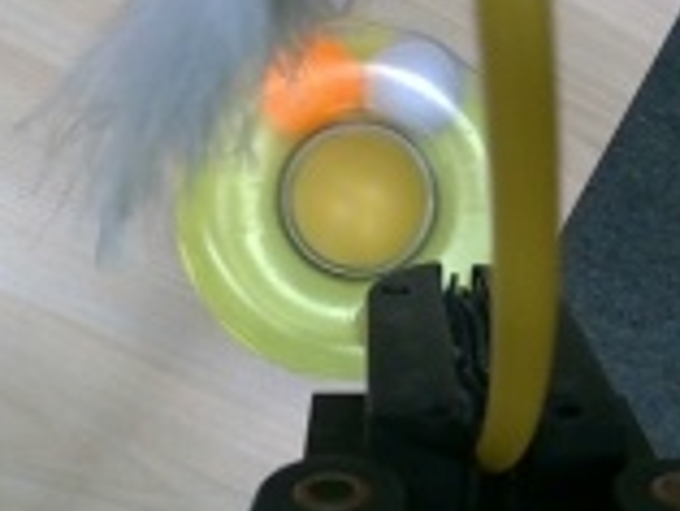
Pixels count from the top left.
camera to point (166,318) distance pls approximately 34.9 centimeters
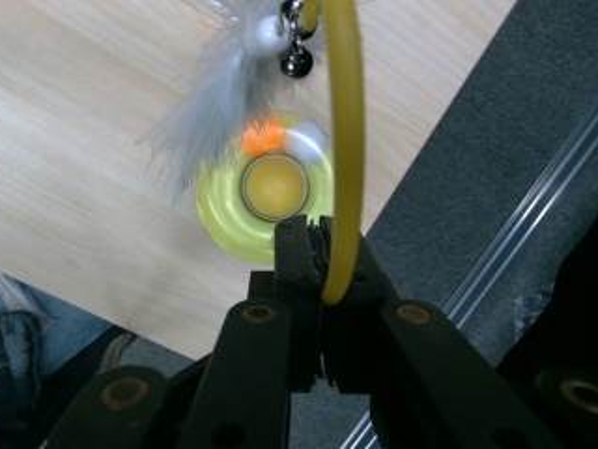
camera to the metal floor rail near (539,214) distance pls approximately 112.4 centimeters
